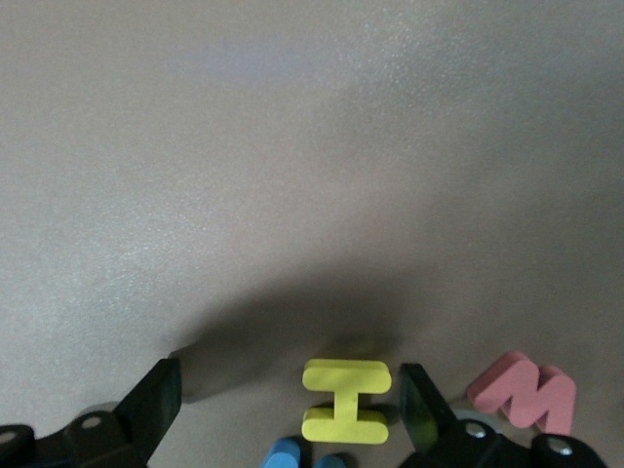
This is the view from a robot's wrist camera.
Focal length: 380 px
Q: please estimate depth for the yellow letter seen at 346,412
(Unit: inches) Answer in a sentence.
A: The yellow letter seen at 346,412 sits 5.4 inches from the camera.
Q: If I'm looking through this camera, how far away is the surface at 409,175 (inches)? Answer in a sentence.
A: The estimated depth of the surface at 409,175 from the camera is 5.1 inches.
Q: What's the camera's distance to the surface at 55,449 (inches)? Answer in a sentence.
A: Looking through the camera, the surface at 55,449 is about 3.9 inches away.
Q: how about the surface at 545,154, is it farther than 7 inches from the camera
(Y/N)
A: N
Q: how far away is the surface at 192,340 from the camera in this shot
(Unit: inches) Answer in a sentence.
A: In this image, the depth of the surface at 192,340 is roughly 5.6 inches.
